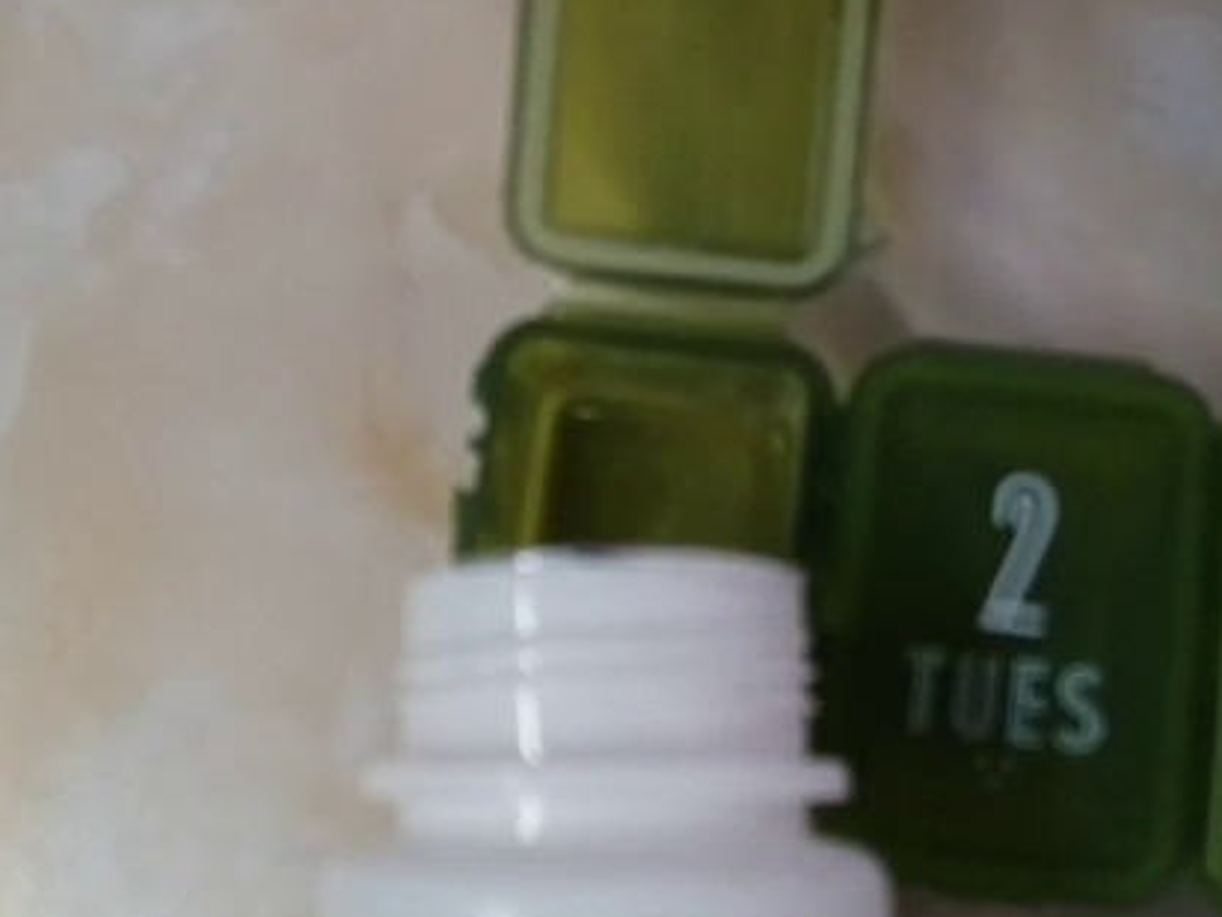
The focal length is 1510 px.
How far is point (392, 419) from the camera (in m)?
0.141
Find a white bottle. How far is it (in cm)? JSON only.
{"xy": [606, 779], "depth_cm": 7.5}
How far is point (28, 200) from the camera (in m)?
0.151
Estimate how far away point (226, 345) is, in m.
0.145
